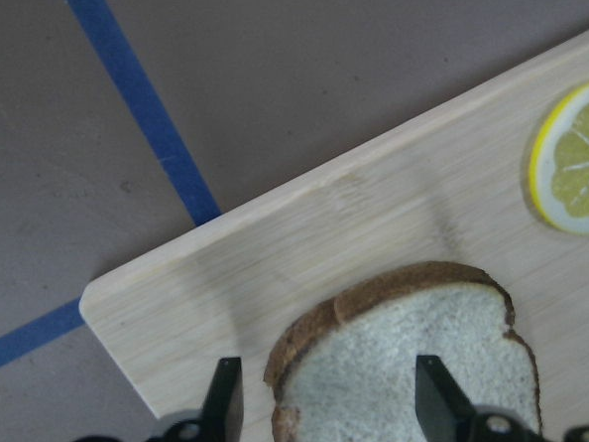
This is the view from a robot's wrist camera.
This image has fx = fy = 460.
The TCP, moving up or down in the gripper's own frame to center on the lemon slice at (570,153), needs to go 0.078 m up.
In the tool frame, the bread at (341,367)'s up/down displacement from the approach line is 0.004 m up.
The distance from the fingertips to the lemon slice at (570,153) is 0.117 m.
